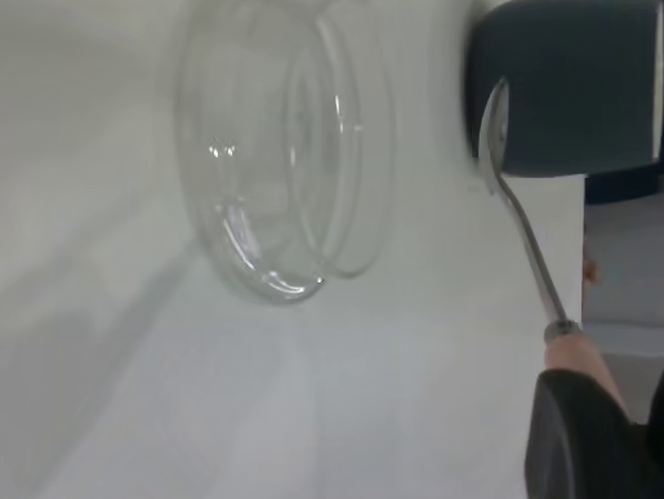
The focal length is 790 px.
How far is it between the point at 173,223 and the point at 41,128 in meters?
0.045

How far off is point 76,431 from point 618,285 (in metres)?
1.643

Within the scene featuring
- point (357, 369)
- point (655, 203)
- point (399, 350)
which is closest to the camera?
point (357, 369)

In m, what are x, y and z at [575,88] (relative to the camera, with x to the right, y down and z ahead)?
(0.114, -0.075, 0.374)

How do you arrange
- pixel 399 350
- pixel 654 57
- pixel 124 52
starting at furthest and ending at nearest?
pixel 654 57 → pixel 399 350 → pixel 124 52

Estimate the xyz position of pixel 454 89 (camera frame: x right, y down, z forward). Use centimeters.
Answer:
(5.9, -7.8, 38.5)

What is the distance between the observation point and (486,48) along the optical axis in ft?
1.302

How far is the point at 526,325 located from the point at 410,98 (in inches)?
11.96

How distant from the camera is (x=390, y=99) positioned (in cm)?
30.7

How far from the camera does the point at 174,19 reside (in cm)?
18.1

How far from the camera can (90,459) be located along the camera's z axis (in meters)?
0.162

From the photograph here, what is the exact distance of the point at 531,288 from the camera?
23.48 inches

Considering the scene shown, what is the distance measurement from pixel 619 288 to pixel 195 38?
161.5 cm

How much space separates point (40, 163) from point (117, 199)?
2.3 centimetres

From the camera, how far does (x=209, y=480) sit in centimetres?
20.3

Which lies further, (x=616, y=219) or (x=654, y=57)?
(x=616, y=219)

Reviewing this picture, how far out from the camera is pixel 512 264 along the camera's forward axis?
53.0 centimetres

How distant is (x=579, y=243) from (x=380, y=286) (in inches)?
24.73

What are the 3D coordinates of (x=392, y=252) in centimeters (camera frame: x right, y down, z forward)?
(2.4, 0.1, 31.8)

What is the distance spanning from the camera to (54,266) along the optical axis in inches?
5.91

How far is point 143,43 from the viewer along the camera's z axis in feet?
0.563

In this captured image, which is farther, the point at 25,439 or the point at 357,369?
the point at 357,369

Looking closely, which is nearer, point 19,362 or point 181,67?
point 19,362
